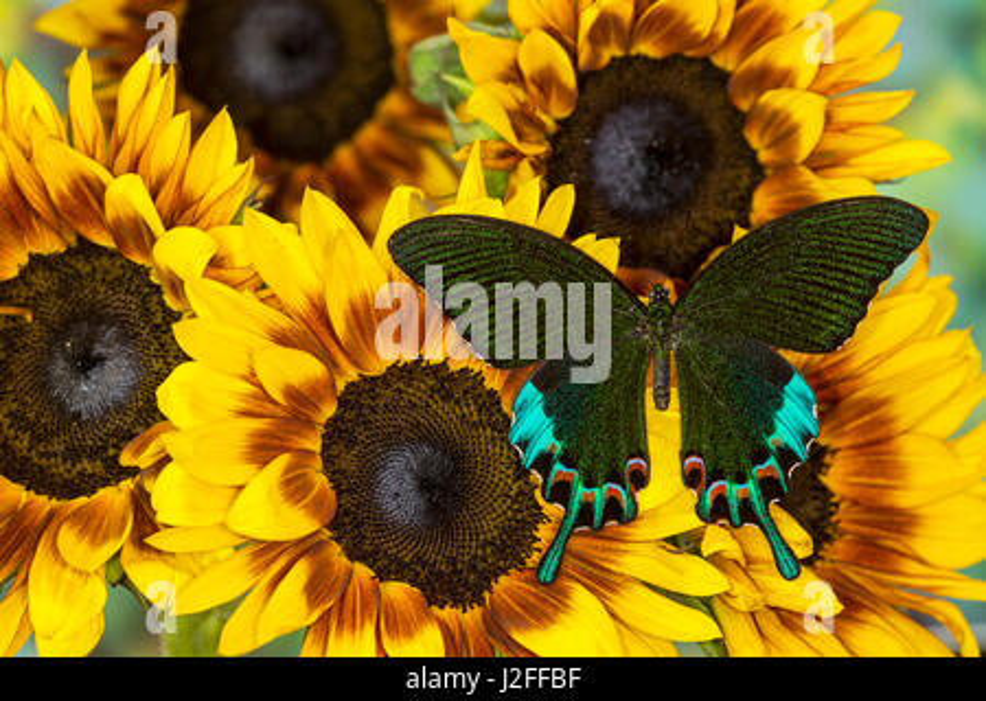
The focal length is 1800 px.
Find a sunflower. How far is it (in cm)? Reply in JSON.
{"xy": [391, 469], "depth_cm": 37.4}
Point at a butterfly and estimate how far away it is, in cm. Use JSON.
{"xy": [691, 334], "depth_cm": 36.4}
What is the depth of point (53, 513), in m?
0.38
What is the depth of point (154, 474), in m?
0.37
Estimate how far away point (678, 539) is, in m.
0.38
